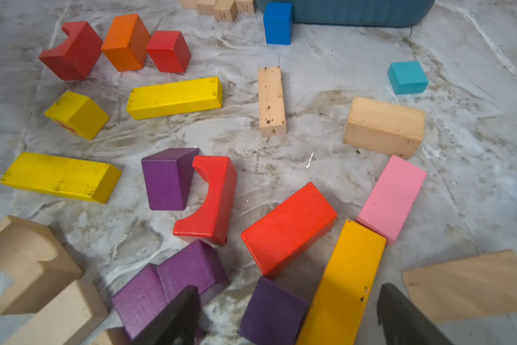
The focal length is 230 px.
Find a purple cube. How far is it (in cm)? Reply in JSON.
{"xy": [272, 316], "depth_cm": 12.4}
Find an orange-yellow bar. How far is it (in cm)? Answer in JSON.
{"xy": [341, 289], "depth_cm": 14.2}
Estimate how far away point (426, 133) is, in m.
0.208
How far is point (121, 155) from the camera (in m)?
0.213
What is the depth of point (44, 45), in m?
0.299
